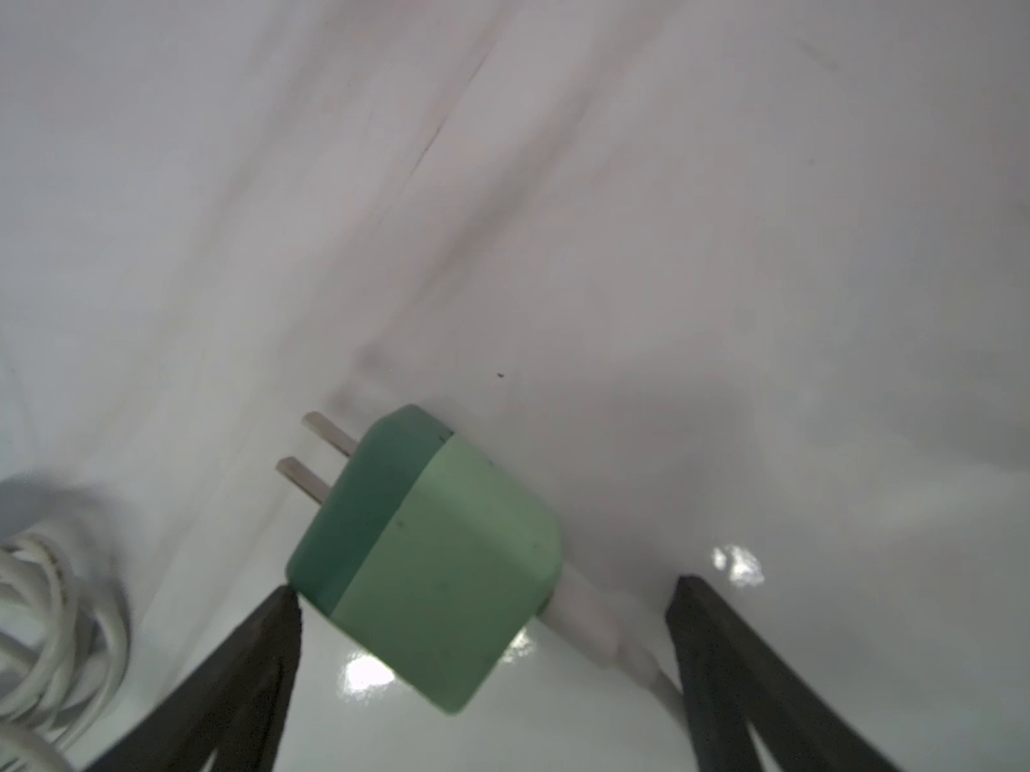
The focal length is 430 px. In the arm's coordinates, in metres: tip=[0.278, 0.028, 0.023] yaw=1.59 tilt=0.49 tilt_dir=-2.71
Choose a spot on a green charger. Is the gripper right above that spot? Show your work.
Green charger: at (425, 555)
Spot straight below the gripper: (475, 616)
Gap right in the picture ≈ -0.006 m
Gap up in the picture ≈ 0.019 m
Picture right, in the arm's axes = (cos(yaw), sin(yaw)) = (cos(1.59), sin(1.59)) = (-0.019, 1.000)
Picture up, in the arm's axes = (-sin(yaw), cos(yaw)) = (-1.000, -0.019)
Move = gap right × picture right + gap up × picture up = -0.006 × (-0.019, 1.000) + 0.019 × (-1.000, -0.019) = (-0.019, -0.006) m
Target = tip + move = (0.278, 0.028) + (-0.019, -0.006) = (0.259, 0.022) m
Length of the move = √((-0.019)² + (-0.006)²) = 0.01992 m
Lined up (within 0.02 m)? 0.01992 < 0.02, so yes
